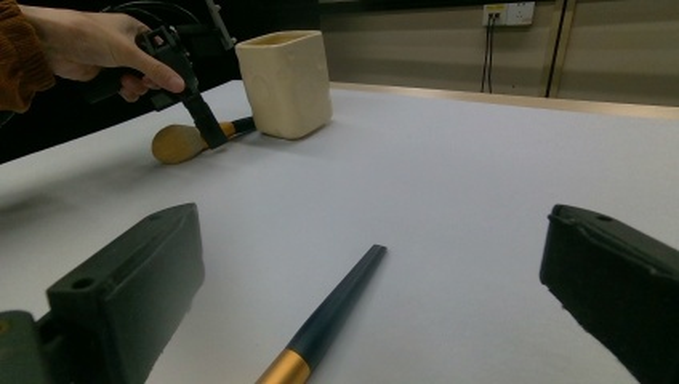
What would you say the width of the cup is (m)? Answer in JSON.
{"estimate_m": 0.097}
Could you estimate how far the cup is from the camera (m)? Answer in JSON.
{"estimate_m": 0.356}
